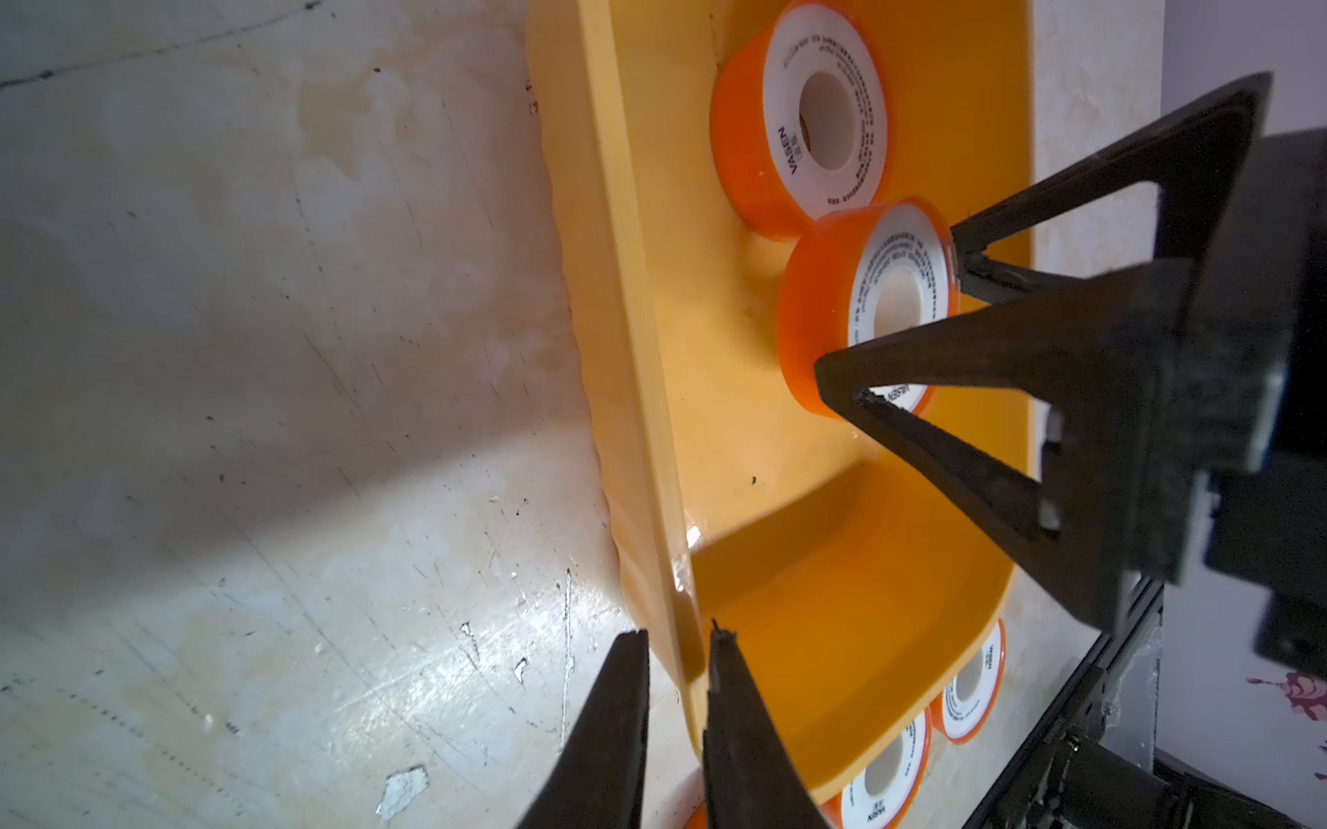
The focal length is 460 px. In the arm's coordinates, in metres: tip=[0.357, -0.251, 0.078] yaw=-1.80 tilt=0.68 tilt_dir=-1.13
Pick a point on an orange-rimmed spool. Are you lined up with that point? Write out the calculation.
Orange-rimmed spool: at (965, 703)
Going straight down, the gripper lands at: (668, 662)
Offset right in the image: about 0.223 m
Offset up in the image: about -0.118 m
Image right, in the arm's axes = (cos(yaw), sin(yaw)) = (cos(-1.80), sin(-1.80)) = (-0.227, -0.974)
Image up, in the arm's axes = (-sin(yaw), cos(yaw)) = (0.974, -0.227)
Move = offset right * image right + offset up * image up = 0.223 * (-0.227, -0.974) + (-0.118) * (0.974, -0.227) = (-0.166, -0.190) m
New position = tip + move = (0.357, -0.251) + (-0.166, -0.190) = (0.191, -0.441) m
Length of the move = sqrt((-0.166)^2 + (-0.190)^2) = 0.252 m
Lined up (within 0.02 m)? 0.252 >= 0.02, so no
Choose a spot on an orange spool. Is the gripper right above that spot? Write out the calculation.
Orange spool: at (785, 133)
Going straight down, the gripper lands at: (668, 662)
Offset right in the image: about 0.066 m
Offset up in the image: about 0.127 m
Image right, in the arm's axes = (cos(yaw), sin(yaw)) = (cos(-1.80), sin(-1.80)) = (-0.227, -0.974)
Image up, in the arm's axes = (-sin(yaw), cos(yaw)) = (0.974, -0.227)
Move = offset right * image right + offset up * image up = 0.066 * (-0.227, -0.974) + 0.127 * (0.974, -0.227) = (0.109, -0.093) m
New position = tip + move = (0.357, -0.251) + (0.109, -0.093) = (0.466, -0.344) m
Length of the move = sqrt(0.109^2 + (-0.093)^2) = 0.143 m
Lined up (within 0.02 m)? 0.143 >= 0.02, so no
